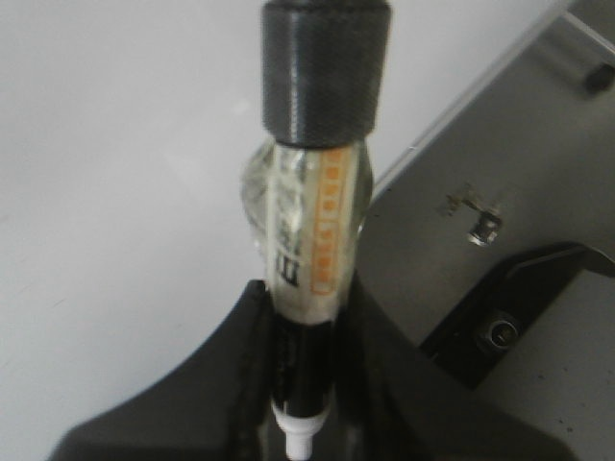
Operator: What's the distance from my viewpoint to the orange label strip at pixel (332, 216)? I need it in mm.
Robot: Roughly 83 millimeters.
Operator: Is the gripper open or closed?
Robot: closed on an object
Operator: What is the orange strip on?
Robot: the marker's white barrel
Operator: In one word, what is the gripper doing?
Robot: holding
